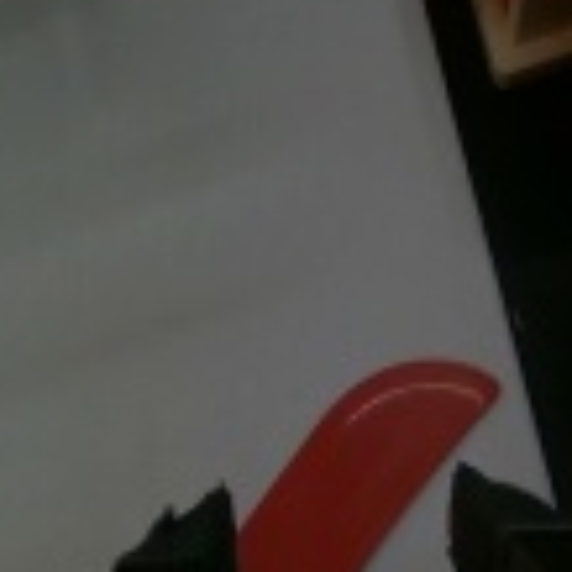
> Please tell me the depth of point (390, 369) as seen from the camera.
About 29.7 centimeters.
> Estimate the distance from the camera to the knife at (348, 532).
About 28.0 centimeters.
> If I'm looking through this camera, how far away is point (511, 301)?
About 30.0 centimeters.
